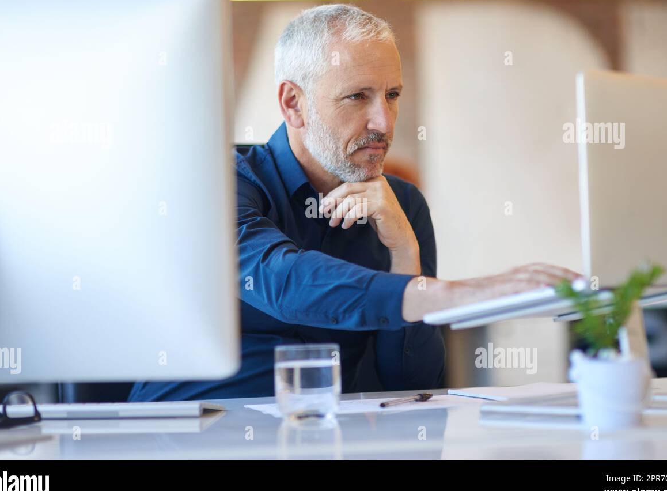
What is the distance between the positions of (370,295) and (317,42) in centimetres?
83

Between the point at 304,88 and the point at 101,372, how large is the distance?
1168 mm

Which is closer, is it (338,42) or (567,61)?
(338,42)

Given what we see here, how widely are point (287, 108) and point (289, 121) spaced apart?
3 cm

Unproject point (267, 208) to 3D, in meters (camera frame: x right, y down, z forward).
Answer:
(-0.15, -0.08, 1.66)

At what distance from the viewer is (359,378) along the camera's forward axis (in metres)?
1.65

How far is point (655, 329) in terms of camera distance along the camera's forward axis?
12.0 ft

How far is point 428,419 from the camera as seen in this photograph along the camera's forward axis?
98 cm

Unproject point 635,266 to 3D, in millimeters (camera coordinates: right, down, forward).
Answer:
(424, 29, 1036)

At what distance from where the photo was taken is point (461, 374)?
376cm

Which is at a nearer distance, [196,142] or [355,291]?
[196,142]

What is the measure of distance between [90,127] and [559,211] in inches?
148

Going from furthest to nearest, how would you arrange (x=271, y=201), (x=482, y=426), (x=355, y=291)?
(x=271, y=201), (x=355, y=291), (x=482, y=426)

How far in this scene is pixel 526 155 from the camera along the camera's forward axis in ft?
13.7

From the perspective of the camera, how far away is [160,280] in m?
0.76

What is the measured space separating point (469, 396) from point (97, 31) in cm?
80

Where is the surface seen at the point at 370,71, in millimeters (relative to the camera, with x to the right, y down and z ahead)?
(86, -401, 1704)

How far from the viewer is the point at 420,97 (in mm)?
4144

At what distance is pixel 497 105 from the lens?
418 centimetres

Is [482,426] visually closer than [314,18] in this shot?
Yes

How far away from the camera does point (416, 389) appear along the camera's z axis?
1.58 m

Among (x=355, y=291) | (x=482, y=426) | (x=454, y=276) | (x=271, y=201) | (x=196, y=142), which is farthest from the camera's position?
(x=454, y=276)

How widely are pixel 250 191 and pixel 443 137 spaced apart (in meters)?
2.71
